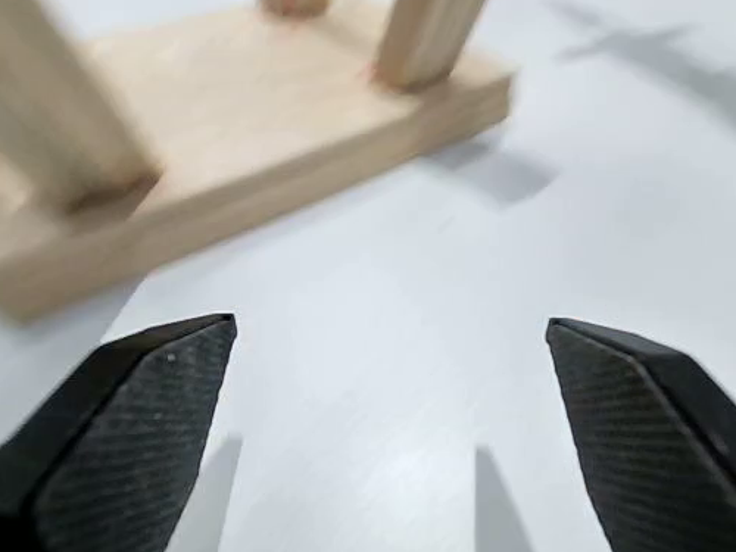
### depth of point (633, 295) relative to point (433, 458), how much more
Approx. 4.6 cm.

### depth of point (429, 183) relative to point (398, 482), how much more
Approx. 9.0 cm.

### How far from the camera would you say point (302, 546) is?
Approx. 11.3 cm.

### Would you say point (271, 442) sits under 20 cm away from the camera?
Yes.

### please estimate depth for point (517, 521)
Approx. 11.7 cm.

